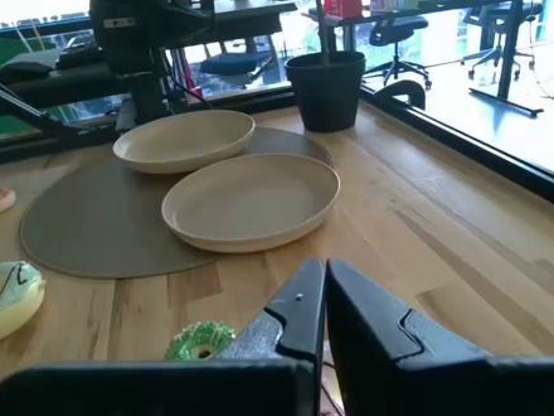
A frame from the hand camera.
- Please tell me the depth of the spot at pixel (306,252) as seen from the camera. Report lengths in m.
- Its depth is about 0.364 meters.
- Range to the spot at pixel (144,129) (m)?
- It's 0.623 meters away.
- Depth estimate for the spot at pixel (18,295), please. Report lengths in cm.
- 31.5 centimeters.
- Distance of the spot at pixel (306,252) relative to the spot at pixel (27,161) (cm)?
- Close to 52.7 centimeters.
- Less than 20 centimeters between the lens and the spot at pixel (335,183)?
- no
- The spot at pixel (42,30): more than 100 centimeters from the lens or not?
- yes
